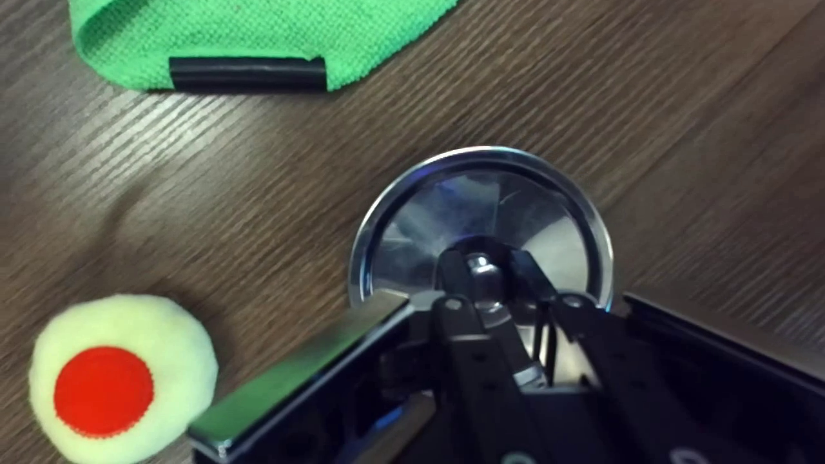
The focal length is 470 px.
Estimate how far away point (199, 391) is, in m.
0.163
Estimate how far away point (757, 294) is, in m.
0.201
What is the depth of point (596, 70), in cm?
17.8
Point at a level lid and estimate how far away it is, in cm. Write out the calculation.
Location: (481, 199)
Edges: (360, 225), (606, 228)
Size in pixels = sqrt((606 - 360)**2 + (228 - 225)**2) = 246 px
Physical size ~ 9.5 cm
Distance from the camera = focal length * physical size / size in pixels = 470 * 9.5 / 246 = 18.2 cm
